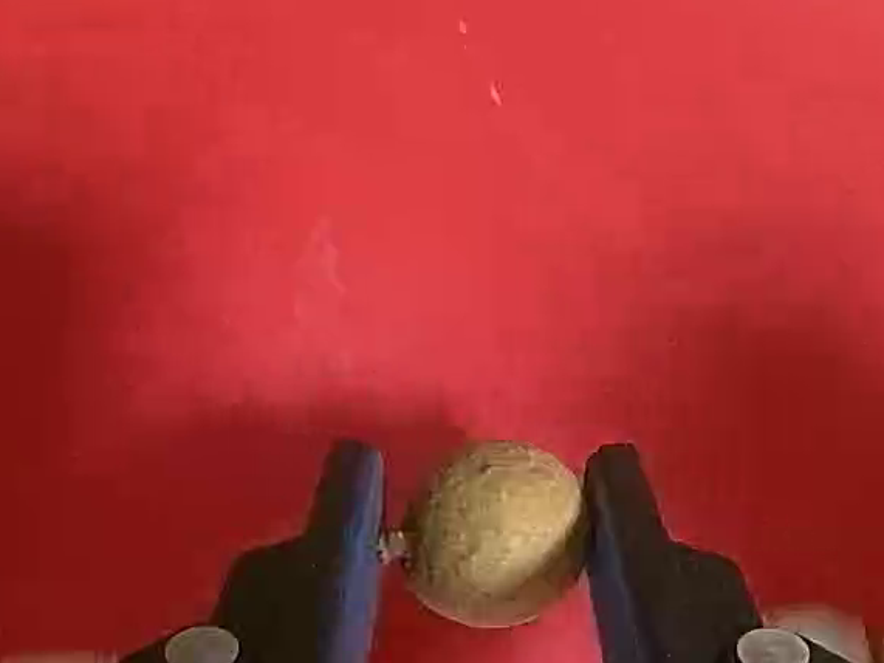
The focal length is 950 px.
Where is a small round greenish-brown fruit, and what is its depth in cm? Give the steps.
Location: (494, 527)
Edge pixels: (406, 534), (584, 534)
Span in pixels = 584 − 406 = 178 px
Real span ≈ 2.1 cm
Distance from the camera = focal length × real span / span in pixels = 950 × 2.1 / 178 = 11.2 cm
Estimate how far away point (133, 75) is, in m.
0.20
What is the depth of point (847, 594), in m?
0.16
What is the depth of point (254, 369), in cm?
16.9
